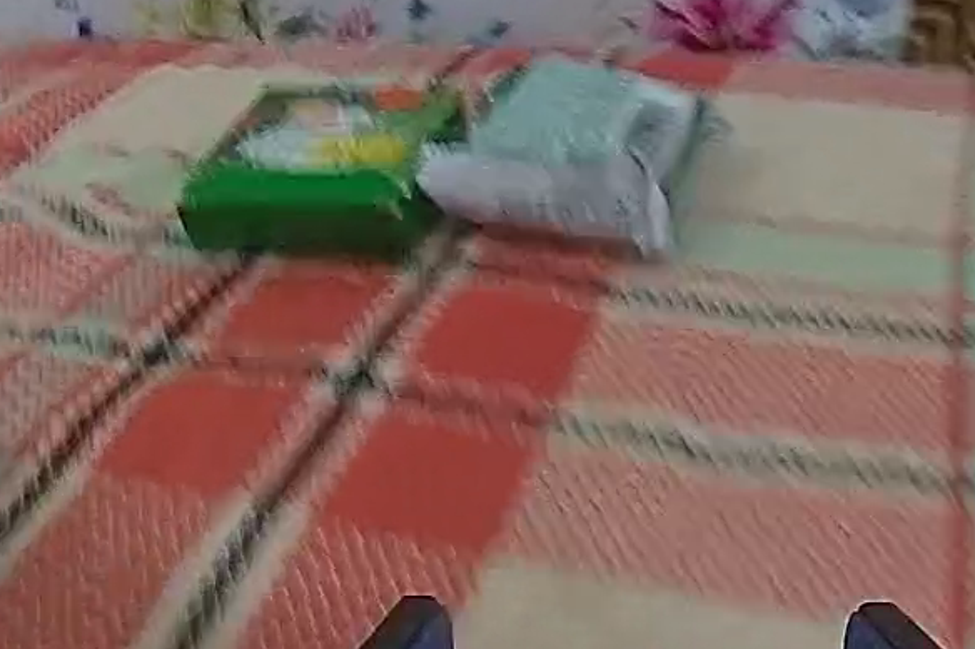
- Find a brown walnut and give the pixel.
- I can't spot any brown walnut.
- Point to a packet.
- [578, 157]
